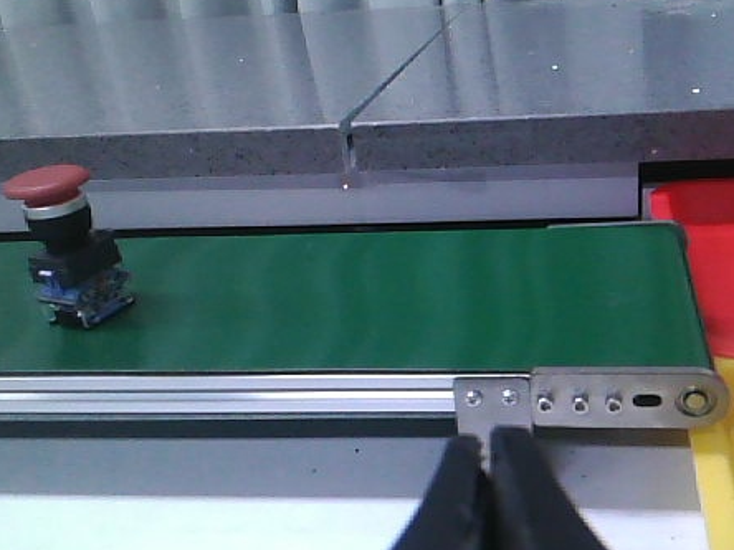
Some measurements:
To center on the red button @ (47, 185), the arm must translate left.
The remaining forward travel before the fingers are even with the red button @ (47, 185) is 0.28 m.
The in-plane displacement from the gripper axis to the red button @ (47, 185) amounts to 0.21 m left and 0.03 m down.
